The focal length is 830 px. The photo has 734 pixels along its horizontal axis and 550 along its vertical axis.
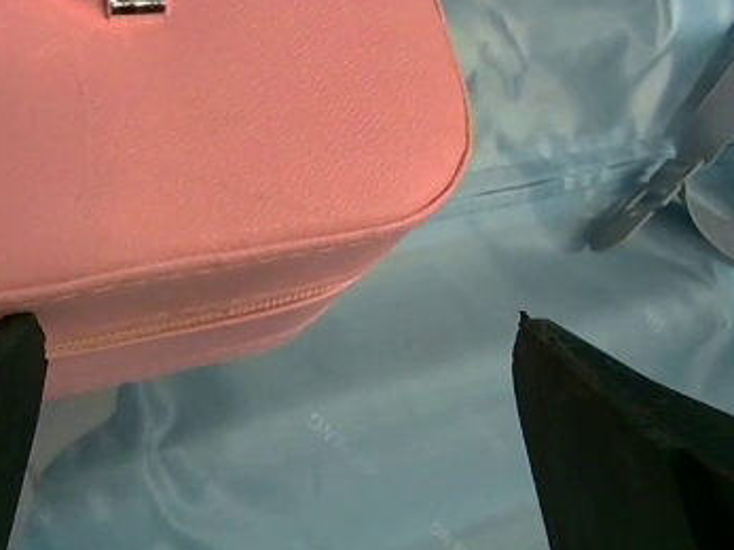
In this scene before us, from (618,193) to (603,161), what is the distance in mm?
16

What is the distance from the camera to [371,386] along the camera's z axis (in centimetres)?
34.9

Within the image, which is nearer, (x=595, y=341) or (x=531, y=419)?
(x=531, y=419)

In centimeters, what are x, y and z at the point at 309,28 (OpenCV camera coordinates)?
(-1.1, -4.9, 16.1)

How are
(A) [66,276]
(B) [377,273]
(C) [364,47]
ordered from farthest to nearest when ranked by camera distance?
(B) [377,273], (C) [364,47], (A) [66,276]

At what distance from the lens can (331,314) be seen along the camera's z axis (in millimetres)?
341

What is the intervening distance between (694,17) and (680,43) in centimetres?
1.3

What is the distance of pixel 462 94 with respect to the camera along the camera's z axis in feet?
0.555

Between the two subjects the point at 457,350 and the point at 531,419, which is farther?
the point at 457,350

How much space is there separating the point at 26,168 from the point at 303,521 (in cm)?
23.9

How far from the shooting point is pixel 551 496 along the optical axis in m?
0.130

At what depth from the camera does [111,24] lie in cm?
14.8

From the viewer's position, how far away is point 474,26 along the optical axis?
35.1cm

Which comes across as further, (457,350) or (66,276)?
(457,350)

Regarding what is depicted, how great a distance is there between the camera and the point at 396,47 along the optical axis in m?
0.166

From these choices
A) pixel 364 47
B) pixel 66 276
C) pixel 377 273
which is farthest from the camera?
pixel 377 273

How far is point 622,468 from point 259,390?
242 millimetres

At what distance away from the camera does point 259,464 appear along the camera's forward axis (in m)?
0.333

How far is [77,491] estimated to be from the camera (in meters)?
0.302

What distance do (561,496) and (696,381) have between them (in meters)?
0.315

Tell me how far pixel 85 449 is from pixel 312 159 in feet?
0.639

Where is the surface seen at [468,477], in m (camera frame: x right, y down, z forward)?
(0.044, 0.088, 0.371)

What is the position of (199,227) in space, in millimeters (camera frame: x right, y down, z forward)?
(-30, -8, 145)
